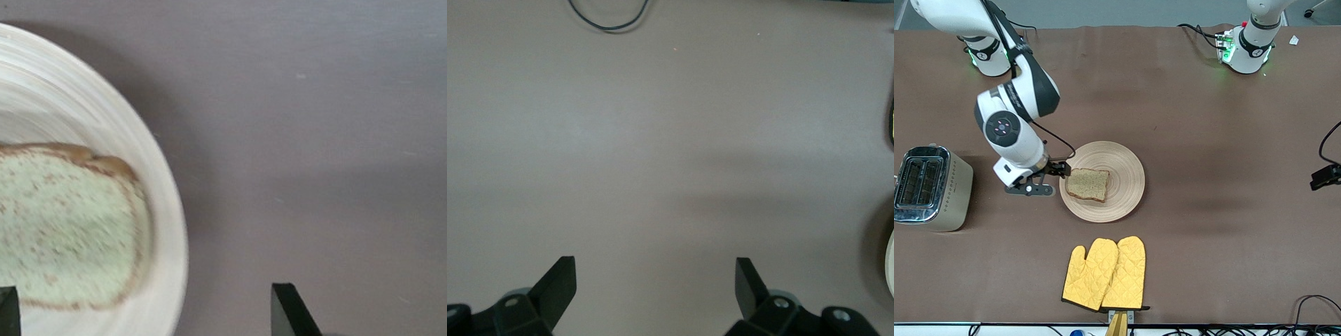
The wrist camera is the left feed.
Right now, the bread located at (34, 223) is 14.1 cm from the gripper tips.
